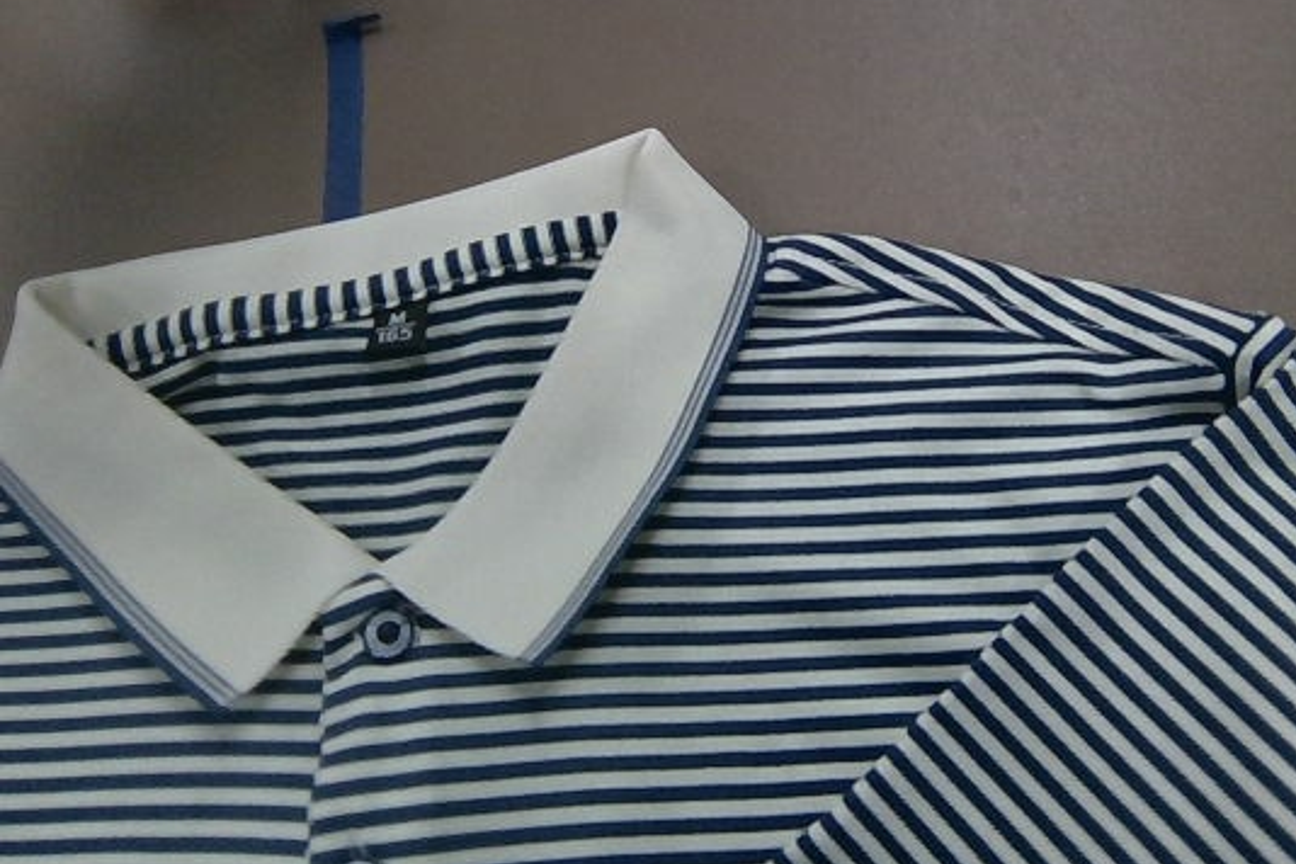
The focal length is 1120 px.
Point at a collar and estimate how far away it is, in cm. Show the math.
Location: (202, 559)
Edge pixels: (38, 531), (724, 364)
Apparent size = √((724 − 38)² + (531 − 364)²) = 706 px
Real size ≈ 16.3 cm
Distance = focal length × real size ÷ apparent size = 1120 × 16.3 ÷ 706 = 25.9 cm
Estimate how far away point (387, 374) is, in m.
0.27
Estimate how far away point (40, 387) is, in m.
0.27
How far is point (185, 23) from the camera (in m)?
0.33
